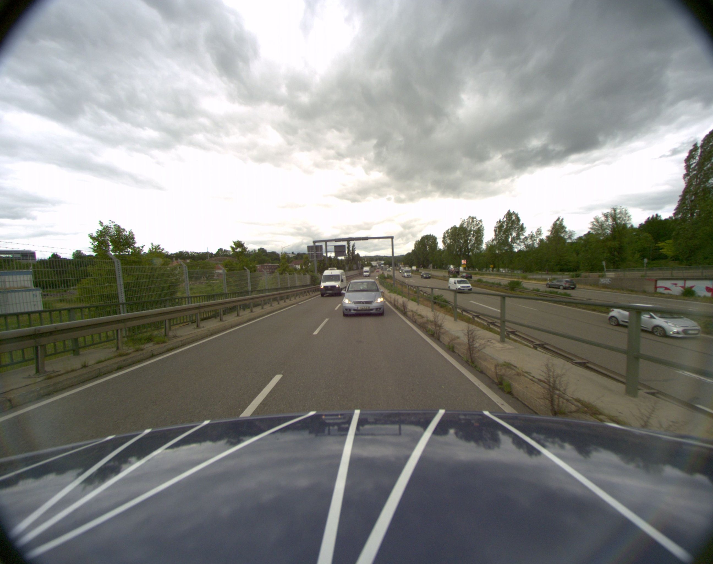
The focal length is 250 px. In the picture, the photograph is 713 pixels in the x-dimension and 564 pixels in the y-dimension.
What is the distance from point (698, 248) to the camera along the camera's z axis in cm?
3571

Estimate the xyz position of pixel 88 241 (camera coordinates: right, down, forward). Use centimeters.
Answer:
(-863, -137, 801)

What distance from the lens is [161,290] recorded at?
28.4ft

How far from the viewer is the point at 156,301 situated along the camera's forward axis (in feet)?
28.3

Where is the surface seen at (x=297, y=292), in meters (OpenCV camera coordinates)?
(-4.90, 0.58, 20.21)

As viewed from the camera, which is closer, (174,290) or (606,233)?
(174,290)

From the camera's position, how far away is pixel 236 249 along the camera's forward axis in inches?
642

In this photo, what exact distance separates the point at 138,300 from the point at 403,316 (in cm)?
977

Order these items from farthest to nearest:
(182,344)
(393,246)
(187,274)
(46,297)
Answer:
(393,246) → (187,274) → (182,344) → (46,297)

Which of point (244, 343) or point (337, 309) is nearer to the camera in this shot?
point (244, 343)

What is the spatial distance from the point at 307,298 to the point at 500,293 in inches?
1017

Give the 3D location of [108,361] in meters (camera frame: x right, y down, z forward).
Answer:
(-5.11, 1.57, 5.13)

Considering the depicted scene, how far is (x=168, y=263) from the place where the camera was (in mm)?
9710

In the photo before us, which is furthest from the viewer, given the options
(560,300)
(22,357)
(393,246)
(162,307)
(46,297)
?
(393,246)

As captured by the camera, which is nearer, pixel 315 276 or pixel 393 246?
pixel 315 276

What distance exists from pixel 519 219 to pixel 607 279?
46984 millimetres

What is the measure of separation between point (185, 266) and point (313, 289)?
17.3m

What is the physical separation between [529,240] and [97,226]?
8915 cm

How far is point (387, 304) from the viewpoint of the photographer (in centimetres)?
1599

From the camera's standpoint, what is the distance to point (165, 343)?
258 inches

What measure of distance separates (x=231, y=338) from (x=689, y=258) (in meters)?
60.1

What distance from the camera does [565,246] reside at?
209ft

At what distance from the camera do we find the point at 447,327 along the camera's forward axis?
24.8 feet
